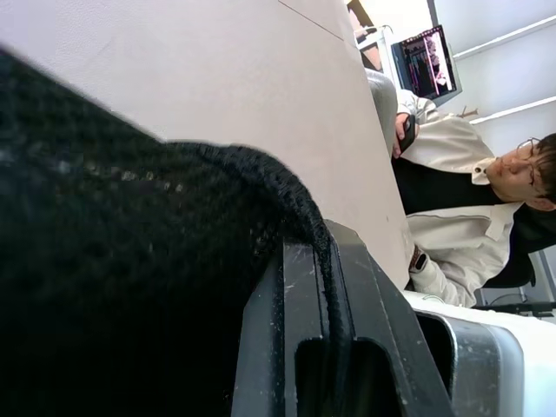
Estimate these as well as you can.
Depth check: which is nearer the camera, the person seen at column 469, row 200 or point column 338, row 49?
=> Point column 338, row 49.
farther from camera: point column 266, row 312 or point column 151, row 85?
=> Point column 151, row 85.
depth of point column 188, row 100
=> About 7 inches.
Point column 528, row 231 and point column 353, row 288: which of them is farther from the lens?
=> Point column 528, row 231.
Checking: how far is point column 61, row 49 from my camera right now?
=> About 5 inches.
